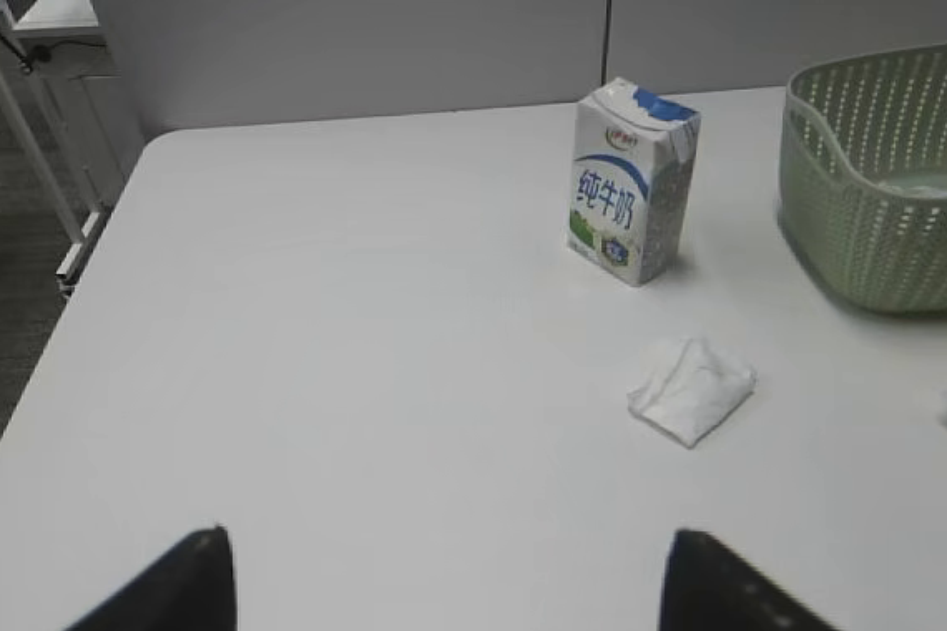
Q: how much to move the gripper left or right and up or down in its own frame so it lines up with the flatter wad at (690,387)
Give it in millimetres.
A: 131 right, 83 down
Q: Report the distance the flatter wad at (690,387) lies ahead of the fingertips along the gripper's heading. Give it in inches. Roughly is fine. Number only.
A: 12
